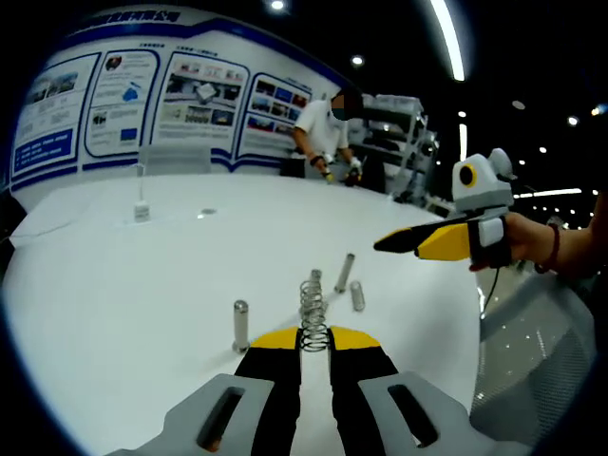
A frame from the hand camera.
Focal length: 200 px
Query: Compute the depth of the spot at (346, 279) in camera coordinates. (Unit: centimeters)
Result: Depth: 27.3 cm.
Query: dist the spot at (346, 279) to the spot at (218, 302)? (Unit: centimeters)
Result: I get 17.1 cm.
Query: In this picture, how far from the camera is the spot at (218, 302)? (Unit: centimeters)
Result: About 20.6 cm.
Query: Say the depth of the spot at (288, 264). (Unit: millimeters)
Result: Close to 320 mm.
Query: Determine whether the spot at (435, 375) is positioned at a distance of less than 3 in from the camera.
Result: nope
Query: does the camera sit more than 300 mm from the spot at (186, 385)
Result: nope
